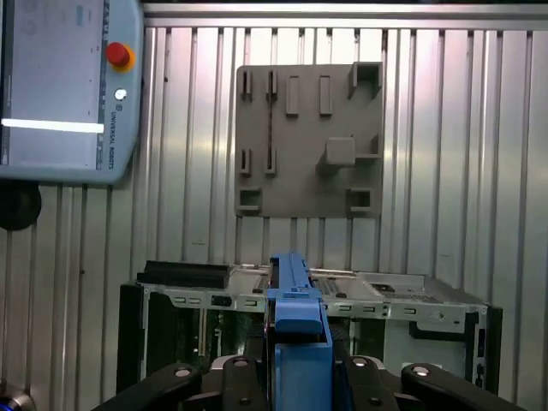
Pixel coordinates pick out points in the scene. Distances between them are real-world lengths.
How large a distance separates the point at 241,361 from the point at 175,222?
1.346 ft

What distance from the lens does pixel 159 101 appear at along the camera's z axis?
0.506 meters

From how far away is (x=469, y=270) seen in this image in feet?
1.548

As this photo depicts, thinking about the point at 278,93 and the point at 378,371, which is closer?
the point at 378,371

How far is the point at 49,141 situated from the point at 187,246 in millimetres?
249

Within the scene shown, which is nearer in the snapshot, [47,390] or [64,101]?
[64,101]

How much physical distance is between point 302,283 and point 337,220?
0.310 metres

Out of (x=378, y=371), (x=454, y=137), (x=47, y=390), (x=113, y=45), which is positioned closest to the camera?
(x=378, y=371)

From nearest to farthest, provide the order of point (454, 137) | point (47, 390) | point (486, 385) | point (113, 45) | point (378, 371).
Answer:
1. point (378, 371)
2. point (486, 385)
3. point (113, 45)
4. point (454, 137)
5. point (47, 390)

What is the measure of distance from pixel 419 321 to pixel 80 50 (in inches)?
21.70

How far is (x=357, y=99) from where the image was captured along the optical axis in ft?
1.565

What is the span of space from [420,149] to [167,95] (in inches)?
14.94

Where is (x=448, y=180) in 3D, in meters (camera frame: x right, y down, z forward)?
(0.248, -0.043, 0.476)

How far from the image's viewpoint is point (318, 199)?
48.4 centimetres

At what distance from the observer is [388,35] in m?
0.484

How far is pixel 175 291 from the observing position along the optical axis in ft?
1.070

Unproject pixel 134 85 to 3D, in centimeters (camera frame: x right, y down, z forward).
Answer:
(-19.2, -17.3, 46.6)

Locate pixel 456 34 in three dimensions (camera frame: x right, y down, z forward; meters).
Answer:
(0.262, -0.250, 0.476)

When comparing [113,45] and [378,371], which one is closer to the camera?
[378,371]

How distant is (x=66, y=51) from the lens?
0.478 m

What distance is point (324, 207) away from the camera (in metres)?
0.484

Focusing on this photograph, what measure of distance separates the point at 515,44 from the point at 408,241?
31.4 cm

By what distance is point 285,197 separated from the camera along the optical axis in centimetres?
48.7
